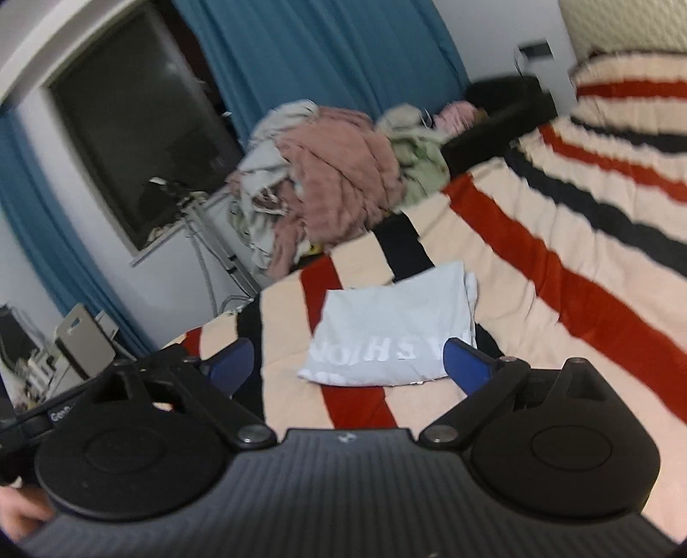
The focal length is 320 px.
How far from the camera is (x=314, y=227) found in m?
1.23

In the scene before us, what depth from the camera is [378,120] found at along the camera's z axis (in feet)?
5.53

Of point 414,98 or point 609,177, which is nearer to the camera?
point 609,177

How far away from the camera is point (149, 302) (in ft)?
5.96

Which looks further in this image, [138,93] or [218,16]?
[138,93]

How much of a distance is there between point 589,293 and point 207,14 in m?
2.04

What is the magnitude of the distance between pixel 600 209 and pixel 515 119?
0.88 meters

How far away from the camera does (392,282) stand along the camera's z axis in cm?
63.0

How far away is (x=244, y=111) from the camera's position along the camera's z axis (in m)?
1.51

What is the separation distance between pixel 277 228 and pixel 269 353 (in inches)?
33.32

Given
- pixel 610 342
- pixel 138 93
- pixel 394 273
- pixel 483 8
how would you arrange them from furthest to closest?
1. pixel 138 93
2. pixel 483 8
3. pixel 394 273
4. pixel 610 342

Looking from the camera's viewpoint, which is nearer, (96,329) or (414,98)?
(96,329)

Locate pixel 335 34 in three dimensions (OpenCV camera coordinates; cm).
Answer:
(-7.5, -129.1, 144.2)

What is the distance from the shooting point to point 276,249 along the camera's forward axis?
1.37 metres

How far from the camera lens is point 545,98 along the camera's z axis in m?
1.15

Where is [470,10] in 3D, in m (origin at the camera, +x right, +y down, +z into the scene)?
(0.675, -1.420, 1.251)

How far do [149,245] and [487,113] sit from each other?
7.030 ft

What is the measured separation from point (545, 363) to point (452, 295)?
17.9cm

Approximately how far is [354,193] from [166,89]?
4.610 feet

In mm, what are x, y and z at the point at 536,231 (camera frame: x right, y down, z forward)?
(351, -63, 521)

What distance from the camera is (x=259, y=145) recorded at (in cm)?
134.5

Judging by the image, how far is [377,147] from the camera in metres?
1.27

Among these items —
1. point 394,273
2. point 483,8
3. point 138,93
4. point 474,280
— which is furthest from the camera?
point 138,93
